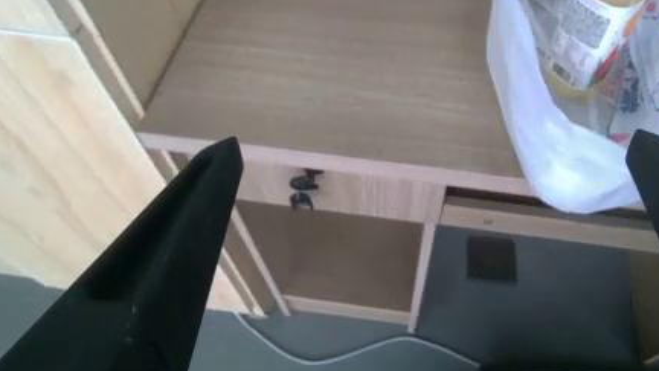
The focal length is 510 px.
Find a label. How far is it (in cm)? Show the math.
Location: (597, 25)
Opposite edges: (562, 19), (619, 48)
Apparent size = √((619 − 562)² + (48 − 19)²) = 64 px
Physical size ≈ 6.0 cm
Distance = focal length × physical size ÷ apparent size = 510 × 6.0 ÷ 64 = 47.8 cm
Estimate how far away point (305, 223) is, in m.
1.077
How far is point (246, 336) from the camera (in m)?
1.083
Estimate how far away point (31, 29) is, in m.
0.413
